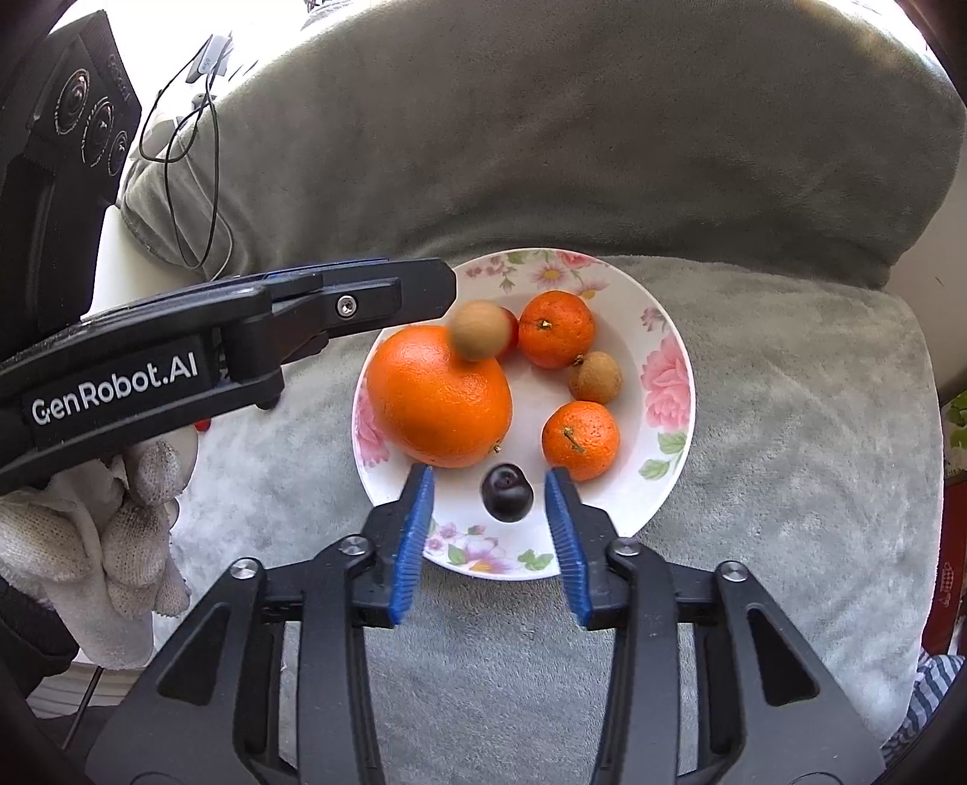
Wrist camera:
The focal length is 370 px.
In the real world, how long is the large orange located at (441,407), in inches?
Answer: It comes to about 2.9 in.
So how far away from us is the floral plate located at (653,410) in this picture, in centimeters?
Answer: Somewhere near 16.6 cm.
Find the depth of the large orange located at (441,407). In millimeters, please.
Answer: The depth is 158 mm.
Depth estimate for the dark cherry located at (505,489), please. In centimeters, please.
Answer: It's 15.6 cm away.
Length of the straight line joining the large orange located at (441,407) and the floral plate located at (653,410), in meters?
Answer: It's about 0.099 m.
